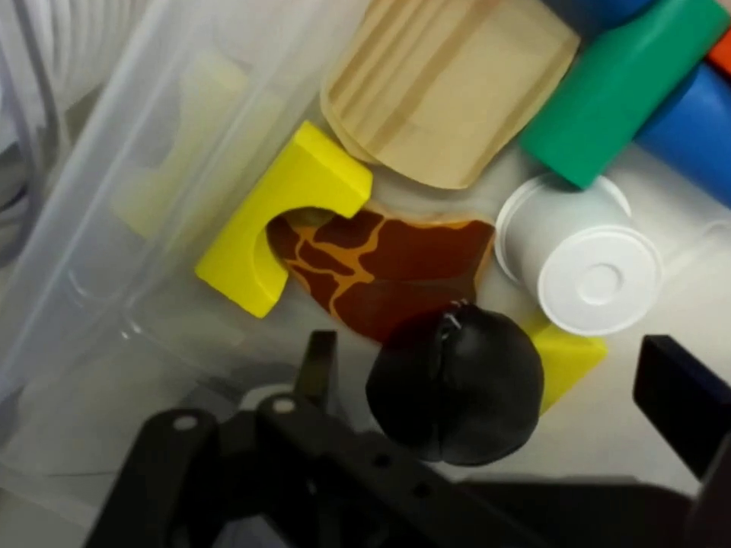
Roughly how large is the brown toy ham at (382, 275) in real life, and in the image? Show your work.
True span: about 7.0 cm
Opposite edges: (285, 264), (476, 286)
Span in the image = sqrt((476 - 285)^2 + (286 - 264)^2) = 192 px
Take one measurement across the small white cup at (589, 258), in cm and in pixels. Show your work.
True span: about 5.8 cm
Opposite edges: (520, 187), (644, 316)
Span in the image = sqrt((644 - 520)^2 + (316 - 187)^2) = 179 px
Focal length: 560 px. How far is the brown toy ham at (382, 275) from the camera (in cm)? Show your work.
Depth = focal length * true span / span in the image = 560 * 7.0 / 192 = 20.4 cm
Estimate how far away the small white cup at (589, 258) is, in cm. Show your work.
Depth = focal length * true span / span in the image = 560 * 5.8 / 179 = 18.1 cm
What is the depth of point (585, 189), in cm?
18.3
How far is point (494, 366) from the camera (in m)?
0.19
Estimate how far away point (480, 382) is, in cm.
18.4
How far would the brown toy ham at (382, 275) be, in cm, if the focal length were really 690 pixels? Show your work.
Depth = focal length * true span / span in the image = 690 * 7.0 / 192 = 25.2 cm
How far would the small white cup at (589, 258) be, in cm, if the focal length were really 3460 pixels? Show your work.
Depth = focal length * true span / span in the image = 3460 * 5.8 / 179 = 112.1 cm
